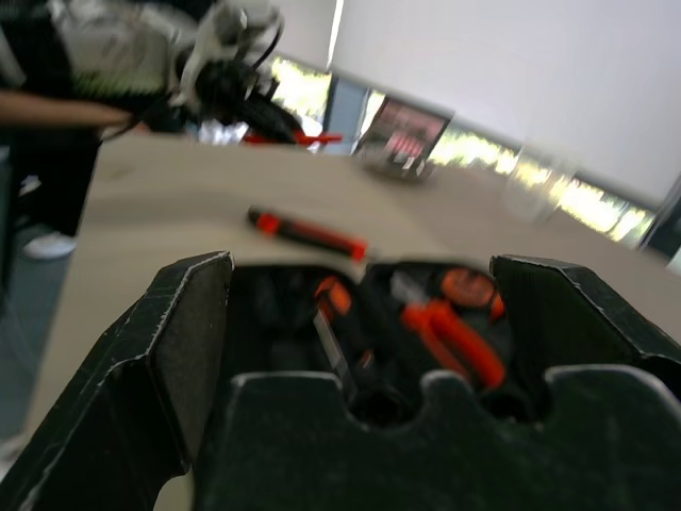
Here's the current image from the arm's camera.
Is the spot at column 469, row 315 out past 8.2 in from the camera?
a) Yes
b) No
a)

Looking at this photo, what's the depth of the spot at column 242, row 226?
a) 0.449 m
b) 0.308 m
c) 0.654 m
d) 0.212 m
a)

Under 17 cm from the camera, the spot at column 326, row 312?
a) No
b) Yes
a)

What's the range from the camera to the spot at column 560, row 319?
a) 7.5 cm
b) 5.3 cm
a)

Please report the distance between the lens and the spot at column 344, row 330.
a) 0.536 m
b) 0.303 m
b)

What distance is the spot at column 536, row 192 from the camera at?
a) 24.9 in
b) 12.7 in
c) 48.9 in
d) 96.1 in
a)

